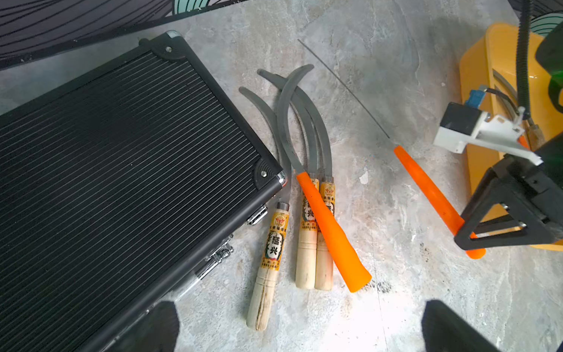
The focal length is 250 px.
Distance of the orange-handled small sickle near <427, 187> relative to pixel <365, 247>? About 11.7 cm
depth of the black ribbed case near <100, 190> About 24.1 cm
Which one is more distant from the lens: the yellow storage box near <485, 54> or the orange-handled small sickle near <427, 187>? The yellow storage box
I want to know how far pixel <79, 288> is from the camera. About 22.6 cm
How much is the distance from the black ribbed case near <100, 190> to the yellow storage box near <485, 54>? About 55.0 cm
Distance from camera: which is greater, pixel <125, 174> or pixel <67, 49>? Pixel <67, 49>
